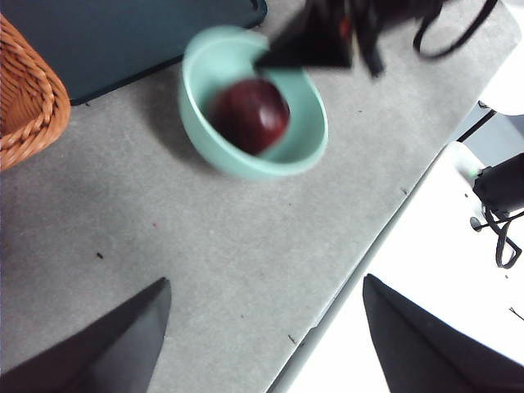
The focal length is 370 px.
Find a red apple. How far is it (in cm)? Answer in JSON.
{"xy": [250, 110], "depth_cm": 28.4}
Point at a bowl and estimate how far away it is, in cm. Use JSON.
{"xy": [221, 56], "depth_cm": 30.1}
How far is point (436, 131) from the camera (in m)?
0.494
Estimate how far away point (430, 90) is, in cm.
52.3
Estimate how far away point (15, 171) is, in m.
0.255
